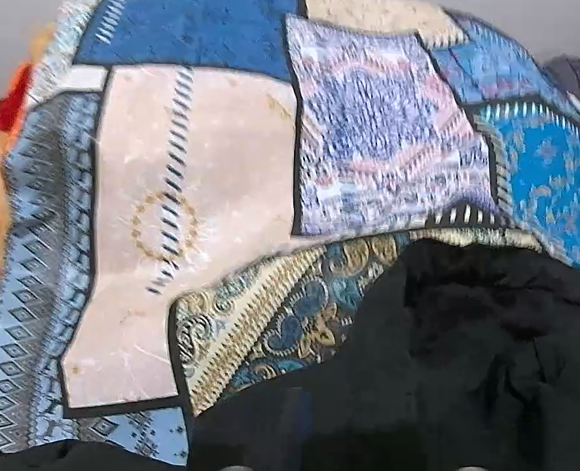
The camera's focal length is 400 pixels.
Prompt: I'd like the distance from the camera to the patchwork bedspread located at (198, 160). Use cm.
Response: 29.8 cm

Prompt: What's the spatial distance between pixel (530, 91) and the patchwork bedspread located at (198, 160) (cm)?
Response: 33.6 cm

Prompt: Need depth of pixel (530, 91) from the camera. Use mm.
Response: 353 mm

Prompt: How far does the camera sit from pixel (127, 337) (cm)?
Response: 22.9 cm

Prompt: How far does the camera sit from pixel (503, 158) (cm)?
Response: 29.8 cm

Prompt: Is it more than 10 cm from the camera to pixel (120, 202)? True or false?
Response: true

